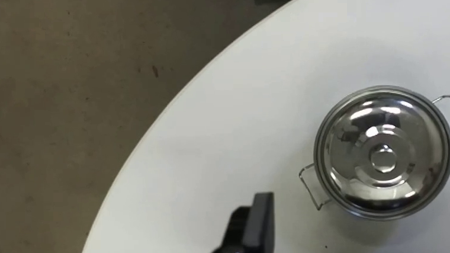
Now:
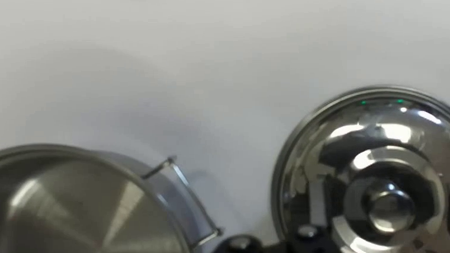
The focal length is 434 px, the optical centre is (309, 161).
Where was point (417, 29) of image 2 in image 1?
out of view
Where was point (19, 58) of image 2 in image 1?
[334, 57]
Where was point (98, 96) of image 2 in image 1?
[381, 66]
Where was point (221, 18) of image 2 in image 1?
[440, 5]
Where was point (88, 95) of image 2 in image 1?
[375, 67]
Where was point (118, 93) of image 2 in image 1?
[391, 61]
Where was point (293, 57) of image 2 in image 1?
out of view
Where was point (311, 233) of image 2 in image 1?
on the gripper
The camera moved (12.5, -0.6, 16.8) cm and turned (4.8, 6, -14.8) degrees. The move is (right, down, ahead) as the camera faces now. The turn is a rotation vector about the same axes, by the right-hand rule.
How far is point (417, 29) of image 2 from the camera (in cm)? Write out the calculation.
Match in image 1: out of view, so can't triangulate
Depth ≈ 17.8 cm
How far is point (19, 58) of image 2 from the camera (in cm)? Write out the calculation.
Match in image 1: (334, 57)
Lens distortion: small
Corrected for the turn = (334, 57) rotated by (-4.8, -6, 14.8) degrees = (310, 99)
Disparity in x = 310 - 19 = 291 px
Pixels from centre = 310 - 309 = 1 px
Depth = (focal length × move right - pixels from centre × move ahead) / disparity = (434 × 12.5 - 1 × 16.8) / 291 = (5425 - 16.8) / 291 = 5408.2 / 291 = 18.6 cm
